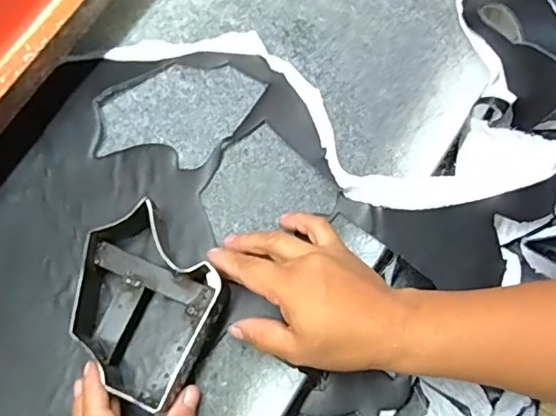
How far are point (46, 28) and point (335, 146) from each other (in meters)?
0.245

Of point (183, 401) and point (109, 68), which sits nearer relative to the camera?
point (183, 401)

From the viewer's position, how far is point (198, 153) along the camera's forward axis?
17.90 inches

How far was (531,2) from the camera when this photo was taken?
456mm

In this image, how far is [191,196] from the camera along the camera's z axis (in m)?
0.442

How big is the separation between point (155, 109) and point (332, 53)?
164 millimetres

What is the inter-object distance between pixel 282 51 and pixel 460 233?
0.224 m

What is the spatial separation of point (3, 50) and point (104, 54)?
0.092 metres

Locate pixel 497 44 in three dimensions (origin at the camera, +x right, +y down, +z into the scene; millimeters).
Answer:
(185, -137, 443)

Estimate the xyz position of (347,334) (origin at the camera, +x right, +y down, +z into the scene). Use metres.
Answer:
(0.044, 0.082, 0.336)

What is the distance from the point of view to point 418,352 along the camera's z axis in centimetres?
32.8

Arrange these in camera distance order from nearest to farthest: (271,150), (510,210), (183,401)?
(183,401) → (510,210) → (271,150)

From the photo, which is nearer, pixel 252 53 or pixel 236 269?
pixel 236 269

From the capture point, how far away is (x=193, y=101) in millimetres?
474

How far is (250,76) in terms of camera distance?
1.553ft

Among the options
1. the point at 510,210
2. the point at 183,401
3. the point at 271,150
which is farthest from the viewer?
the point at 271,150

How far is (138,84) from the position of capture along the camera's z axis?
0.483m

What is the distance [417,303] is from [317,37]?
0.857 ft

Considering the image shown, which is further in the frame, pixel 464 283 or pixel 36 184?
pixel 36 184

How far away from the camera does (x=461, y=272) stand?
41.4cm

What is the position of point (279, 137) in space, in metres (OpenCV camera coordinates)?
(0.002, -0.059, 0.452)

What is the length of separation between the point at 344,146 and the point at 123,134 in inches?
7.52

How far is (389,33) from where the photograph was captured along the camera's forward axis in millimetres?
476
